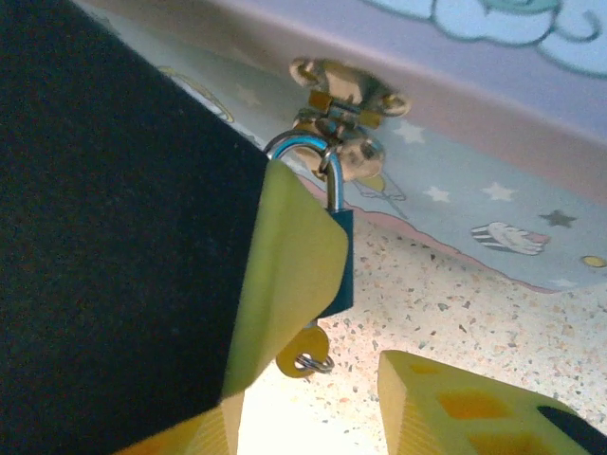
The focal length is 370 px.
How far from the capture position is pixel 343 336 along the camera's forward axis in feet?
0.521

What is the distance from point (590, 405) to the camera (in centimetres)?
14.9

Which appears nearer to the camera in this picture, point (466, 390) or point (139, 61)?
point (139, 61)

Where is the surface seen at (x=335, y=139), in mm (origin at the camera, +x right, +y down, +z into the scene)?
(7, -21, 86)

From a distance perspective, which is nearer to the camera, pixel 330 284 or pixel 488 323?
pixel 330 284

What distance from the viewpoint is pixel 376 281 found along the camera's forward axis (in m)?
0.158

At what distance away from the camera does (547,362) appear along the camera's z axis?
0.494ft

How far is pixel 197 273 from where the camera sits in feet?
0.158

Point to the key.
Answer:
[296,360]

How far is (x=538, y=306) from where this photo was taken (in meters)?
0.152

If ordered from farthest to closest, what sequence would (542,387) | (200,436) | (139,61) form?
(542,387) > (200,436) > (139,61)

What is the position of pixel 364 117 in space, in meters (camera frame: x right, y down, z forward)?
(0.012, -0.024, 0.077)

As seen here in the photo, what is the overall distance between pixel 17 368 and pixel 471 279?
153 mm

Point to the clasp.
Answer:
(346, 90)

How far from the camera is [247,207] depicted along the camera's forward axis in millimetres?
51

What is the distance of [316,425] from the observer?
15.9 centimetres

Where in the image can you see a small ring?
[317, 366]

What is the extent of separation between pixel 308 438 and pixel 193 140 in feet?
0.500

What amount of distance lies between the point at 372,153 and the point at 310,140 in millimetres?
15

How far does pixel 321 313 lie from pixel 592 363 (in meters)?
0.133

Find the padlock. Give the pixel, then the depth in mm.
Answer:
[347, 268], 87 mm
